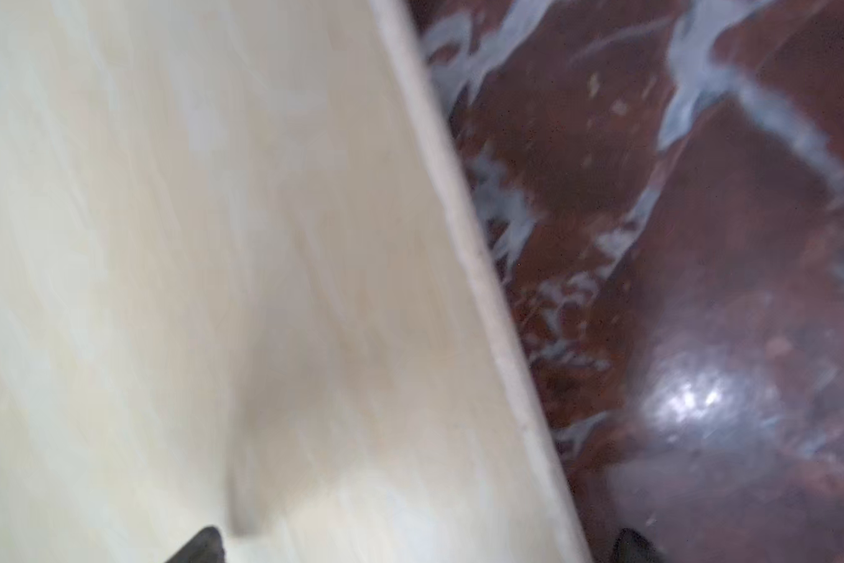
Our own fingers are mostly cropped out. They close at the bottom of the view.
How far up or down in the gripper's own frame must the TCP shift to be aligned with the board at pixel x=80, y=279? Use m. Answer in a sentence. The TCP, moving up or down in gripper coordinates to center on the board at pixel x=80, y=279, needs to go 0.045 meters up.
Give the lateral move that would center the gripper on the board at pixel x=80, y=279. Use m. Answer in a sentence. The lateral offset of the board at pixel x=80, y=279 from the gripper fingertips is 0.087 meters to the left.
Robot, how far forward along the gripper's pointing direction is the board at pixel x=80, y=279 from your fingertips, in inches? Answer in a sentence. The forward offset of the board at pixel x=80, y=279 from the gripper's fingertips along the tool axis is 1.4 inches.
